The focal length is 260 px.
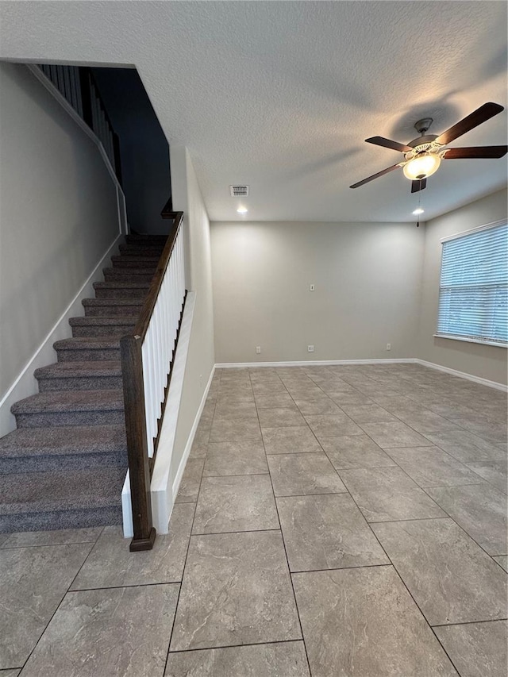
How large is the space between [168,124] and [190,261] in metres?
1.13

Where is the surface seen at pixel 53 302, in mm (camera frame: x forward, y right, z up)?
(2475, -1883, 336)

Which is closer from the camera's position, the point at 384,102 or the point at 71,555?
the point at 71,555

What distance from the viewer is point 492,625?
3.45 feet

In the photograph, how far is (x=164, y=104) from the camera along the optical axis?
6.63 ft

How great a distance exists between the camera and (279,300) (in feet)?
17.0

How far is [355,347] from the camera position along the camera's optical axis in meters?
5.45

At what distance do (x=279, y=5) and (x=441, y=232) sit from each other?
486cm

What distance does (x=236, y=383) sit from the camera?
422cm

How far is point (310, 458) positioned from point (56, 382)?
7.15ft

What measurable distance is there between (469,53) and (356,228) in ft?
12.0

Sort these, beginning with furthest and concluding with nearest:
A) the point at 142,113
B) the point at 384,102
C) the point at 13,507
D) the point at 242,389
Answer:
the point at 142,113 → the point at 242,389 → the point at 384,102 → the point at 13,507

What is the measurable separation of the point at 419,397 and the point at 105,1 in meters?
4.49

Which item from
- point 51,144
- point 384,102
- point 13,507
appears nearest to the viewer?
point 13,507

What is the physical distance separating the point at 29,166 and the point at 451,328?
240 inches

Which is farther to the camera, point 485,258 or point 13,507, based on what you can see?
point 485,258

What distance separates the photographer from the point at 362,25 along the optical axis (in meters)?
1.43

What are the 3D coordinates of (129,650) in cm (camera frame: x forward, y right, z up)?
(97, -46, -114)

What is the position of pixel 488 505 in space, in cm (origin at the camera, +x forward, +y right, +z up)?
(168, 150, -107)

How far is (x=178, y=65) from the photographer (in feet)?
5.49

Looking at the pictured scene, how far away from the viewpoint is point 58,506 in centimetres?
147

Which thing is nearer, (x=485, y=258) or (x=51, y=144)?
(x=51, y=144)

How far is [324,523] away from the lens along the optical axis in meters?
1.54
